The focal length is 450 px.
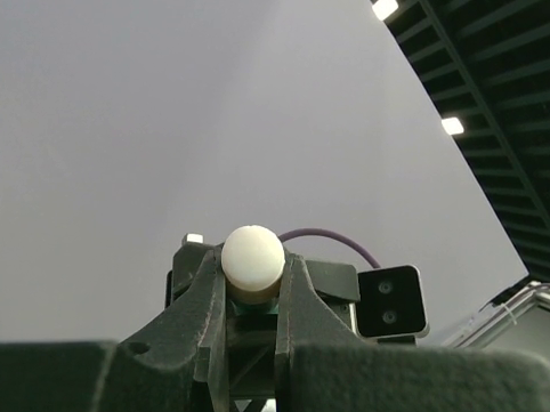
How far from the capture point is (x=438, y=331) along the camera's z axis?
2.924 ft

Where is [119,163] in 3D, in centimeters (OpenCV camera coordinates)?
(-27.5, -7.5, 79.2)

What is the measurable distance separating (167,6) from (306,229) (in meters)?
0.467

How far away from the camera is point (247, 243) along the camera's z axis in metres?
0.122

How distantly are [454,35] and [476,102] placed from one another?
408mm

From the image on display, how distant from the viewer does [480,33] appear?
7.679ft

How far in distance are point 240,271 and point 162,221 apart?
71.4cm

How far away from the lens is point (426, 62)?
2915 millimetres

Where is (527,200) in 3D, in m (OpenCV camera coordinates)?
(1.636, -0.037, 2.856)

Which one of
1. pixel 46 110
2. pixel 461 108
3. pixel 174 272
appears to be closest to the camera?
pixel 174 272

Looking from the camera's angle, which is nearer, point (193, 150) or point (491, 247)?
point (193, 150)

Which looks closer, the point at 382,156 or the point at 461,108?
the point at 382,156

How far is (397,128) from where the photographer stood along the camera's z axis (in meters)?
0.845

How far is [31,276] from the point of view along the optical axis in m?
0.786

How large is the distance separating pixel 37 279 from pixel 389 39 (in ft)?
2.533

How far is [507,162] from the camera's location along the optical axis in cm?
280.9

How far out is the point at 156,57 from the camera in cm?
78.5

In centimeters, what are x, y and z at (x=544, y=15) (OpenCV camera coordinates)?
(119.1, -84.1, 193.8)

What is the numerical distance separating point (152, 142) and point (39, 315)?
36.7cm

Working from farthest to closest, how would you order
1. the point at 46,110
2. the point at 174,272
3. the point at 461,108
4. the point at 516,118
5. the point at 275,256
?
1. the point at 461,108
2. the point at 516,118
3. the point at 46,110
4. the point at 174,272
5. the point at 275,256

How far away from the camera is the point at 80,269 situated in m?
0.796

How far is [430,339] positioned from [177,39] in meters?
0.747

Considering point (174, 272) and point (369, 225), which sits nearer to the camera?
point (174, 272)
